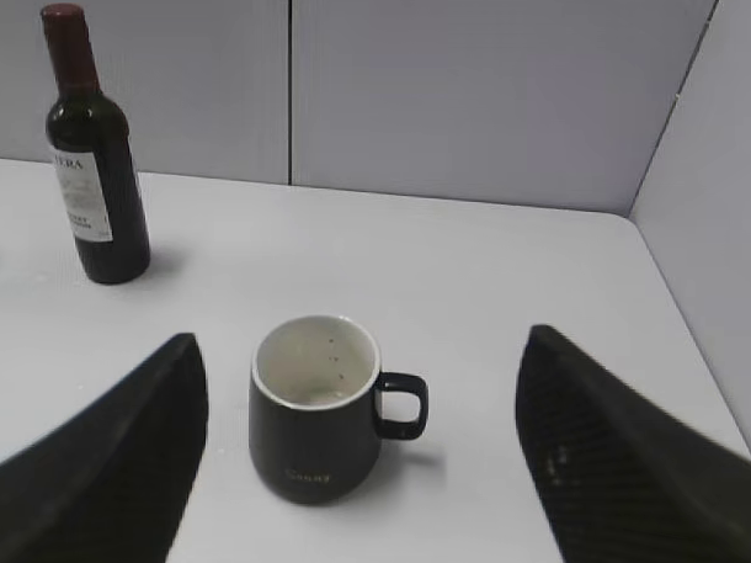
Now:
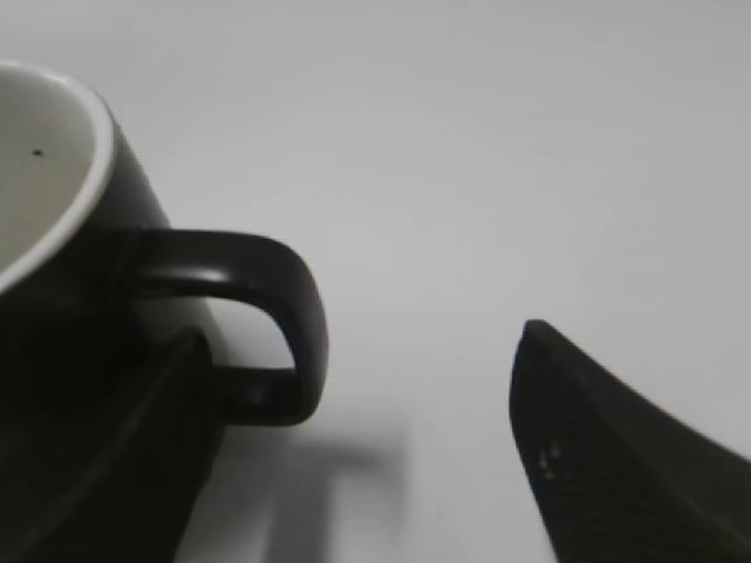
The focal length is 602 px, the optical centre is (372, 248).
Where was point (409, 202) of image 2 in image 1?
[438, 357]
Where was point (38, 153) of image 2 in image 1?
[331, 341]
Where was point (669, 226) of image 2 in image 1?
hidden
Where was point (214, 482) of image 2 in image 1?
[375, 462]
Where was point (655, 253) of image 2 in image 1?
hidden
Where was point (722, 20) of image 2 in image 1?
[585, 269]
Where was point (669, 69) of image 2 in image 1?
[556, 296]
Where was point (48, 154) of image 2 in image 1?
[336, 342]
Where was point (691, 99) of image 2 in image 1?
[564, 312]
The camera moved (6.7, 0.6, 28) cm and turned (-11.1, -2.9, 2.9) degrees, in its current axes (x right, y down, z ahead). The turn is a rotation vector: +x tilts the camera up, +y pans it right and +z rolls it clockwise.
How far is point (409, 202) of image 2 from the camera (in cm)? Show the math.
Same point in image 1: (438, 357)
Lens distortion: small
Corrected for the turn = (438, 357) rotated by (11.1, 2.9, -2.9) degrees = (470, 235)
Shift in x = 470 - 409 = 61 px
Pixels from centre = 470 - 372 = 98 px
Depth = (focal length · move right - pixels from centre · move ahead) / shift = (602 · 6.7 - 98 · 28) / 61 = (4033.4 - 2744) / 61 = 1289.4 / 61 = 21.1 cm
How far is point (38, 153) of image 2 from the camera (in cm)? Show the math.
Same point in image 1: (331, 341)
Lens distortion: small
Corrected for the turn = (331, 341) rotated by (11.1, 2.9, -2.9) degrees = (364, 225)
Shift in x = 364 - 38 = 326 px
Pixels from centre = 364 - 372 = -8 px
Depth = (focal length · move right - pixels from centre · move ahead) / shift = (602 · 6.7 - (-8) · 28) / 326 = (4033.4 - (-224)) / 326 = 4257.4 / 326 = 13.1 cm
